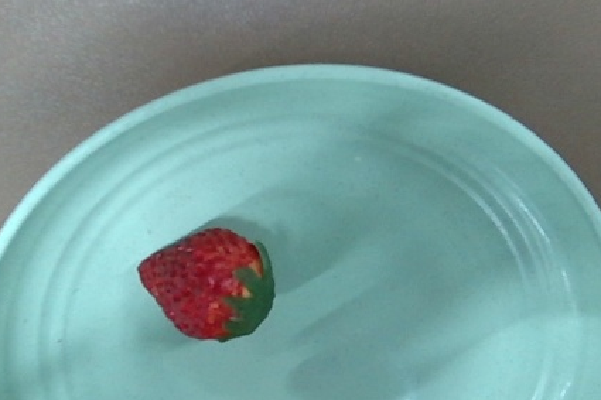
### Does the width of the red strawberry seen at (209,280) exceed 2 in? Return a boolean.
false

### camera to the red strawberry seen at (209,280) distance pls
approx. 14.1 cm

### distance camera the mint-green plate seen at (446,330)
approx. 18.3 cm

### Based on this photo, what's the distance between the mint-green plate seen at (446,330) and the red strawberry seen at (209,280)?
approx. 8.6 cm

